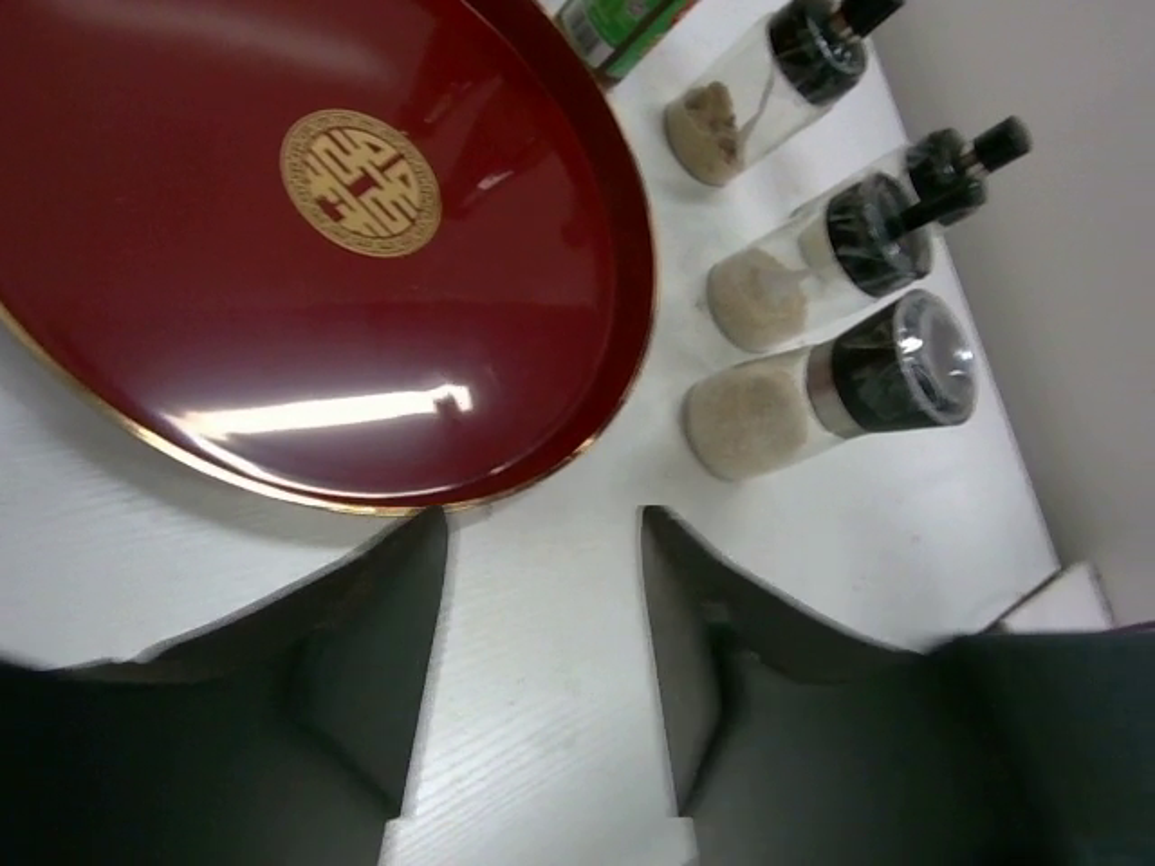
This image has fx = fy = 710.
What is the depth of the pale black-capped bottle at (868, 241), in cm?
36.1
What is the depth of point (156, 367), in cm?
24.1
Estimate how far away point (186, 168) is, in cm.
26.4
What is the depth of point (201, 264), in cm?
25.9
